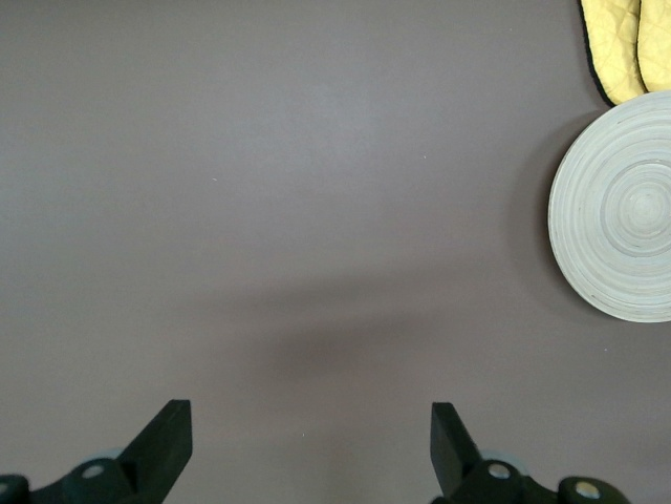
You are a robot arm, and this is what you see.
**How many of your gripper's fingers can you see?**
Two

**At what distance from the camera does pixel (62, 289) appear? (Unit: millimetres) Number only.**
558

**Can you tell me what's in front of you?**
I see a plain grey-brown surface with a round, pale, ringed disc at the right, some yellow quilted fabric in the top right corner, and my two dark gripper fingers at the bottom.

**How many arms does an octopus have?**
An octopus has eight arms.

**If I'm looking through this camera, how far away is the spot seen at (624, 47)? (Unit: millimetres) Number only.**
506

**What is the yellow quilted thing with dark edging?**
Padded fabric, perhaps an oven mitt

